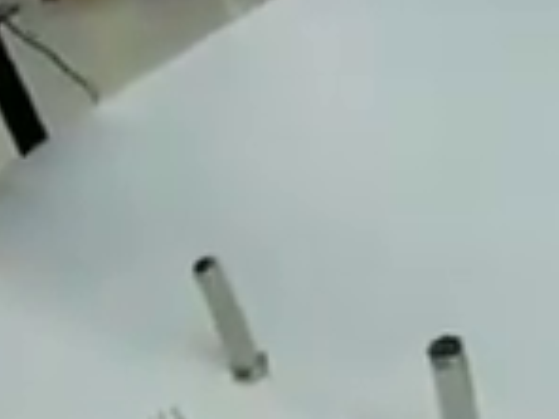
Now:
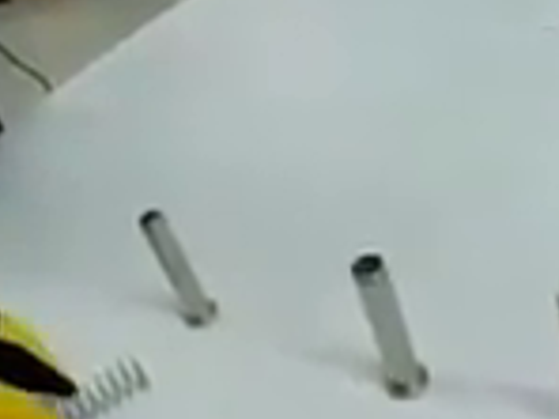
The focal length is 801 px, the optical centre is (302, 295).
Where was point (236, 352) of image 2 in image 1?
[288, 416]
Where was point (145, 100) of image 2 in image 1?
[198, 123]
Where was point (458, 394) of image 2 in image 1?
out of view
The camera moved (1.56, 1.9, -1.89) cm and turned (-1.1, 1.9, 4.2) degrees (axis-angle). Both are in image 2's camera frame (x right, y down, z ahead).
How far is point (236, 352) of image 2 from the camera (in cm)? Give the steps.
In image 1: (288, 416)
Lens distortion: small
Without the rotation = (288, 416) rotated by (1.1, -1.9, -4.2) degrees = (270, 402)
Parallax in y = 402 - 352 = 50 px
Pixels from centre = 402 - 295 = 107 px
Depth = (focal length * move down - pixels from centre * move ahead) / parallax = (801 * 1.9 - 107 * (-1.89)) / 50 = (1521.9 - (-202.23)) / 50 = 1724.13 / 50 = 34.5 cm
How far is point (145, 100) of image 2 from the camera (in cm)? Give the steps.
In image 1: (198, 123)
Lens distortion: too large to triangulate
Estimated depth: about 62.8 cm
